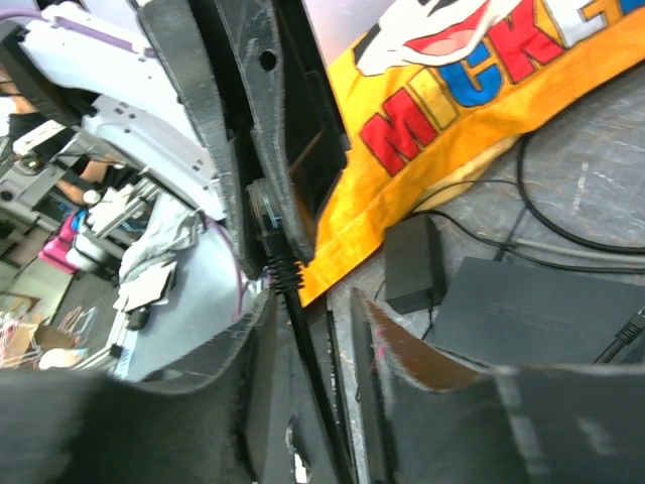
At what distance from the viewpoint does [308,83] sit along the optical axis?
181 millimetres

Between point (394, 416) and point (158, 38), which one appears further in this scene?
point (158, 38)

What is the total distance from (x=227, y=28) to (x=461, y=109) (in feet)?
1.17

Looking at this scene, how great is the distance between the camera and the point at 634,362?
10.73 inches

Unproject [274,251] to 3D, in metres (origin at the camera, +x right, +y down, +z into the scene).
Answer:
(-0.017, 0.003, 0.143)

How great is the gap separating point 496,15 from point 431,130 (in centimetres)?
13.1

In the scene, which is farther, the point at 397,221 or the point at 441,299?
the point at 397,221

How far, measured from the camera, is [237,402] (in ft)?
0.22

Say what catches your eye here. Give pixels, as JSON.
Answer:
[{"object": "cable", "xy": [302, 333]}]

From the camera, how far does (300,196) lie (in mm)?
163

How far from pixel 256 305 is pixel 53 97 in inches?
15.98

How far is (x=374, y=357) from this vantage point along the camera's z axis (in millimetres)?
86

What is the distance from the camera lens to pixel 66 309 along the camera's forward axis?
13.887 feet

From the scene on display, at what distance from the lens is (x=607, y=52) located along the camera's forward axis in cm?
40.8

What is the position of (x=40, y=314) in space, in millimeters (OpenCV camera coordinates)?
(-3071, 779, 4280)

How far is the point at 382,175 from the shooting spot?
46.6cm

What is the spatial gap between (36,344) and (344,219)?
13.034ft
